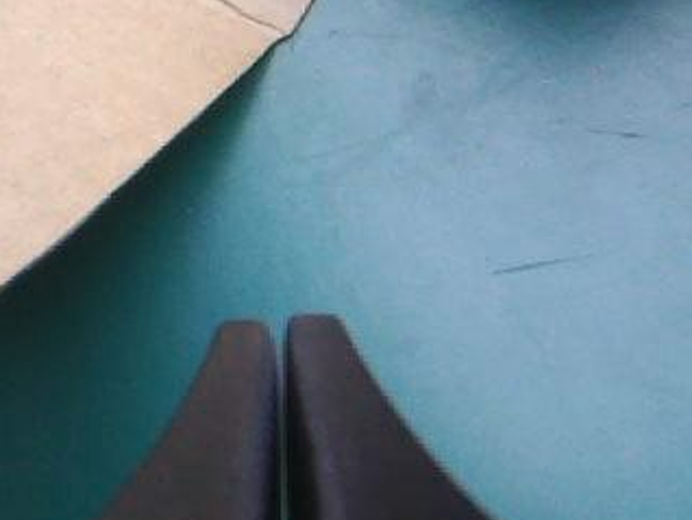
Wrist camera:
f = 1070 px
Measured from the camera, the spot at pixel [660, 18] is 225 millimetres away.
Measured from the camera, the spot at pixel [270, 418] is 99 millimetres away.
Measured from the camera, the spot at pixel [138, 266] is 219 millimetres away.
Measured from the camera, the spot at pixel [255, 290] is 218 millimetres away.
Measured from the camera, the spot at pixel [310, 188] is 220 millimetres away.
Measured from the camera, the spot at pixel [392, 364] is 216 millimetres away.
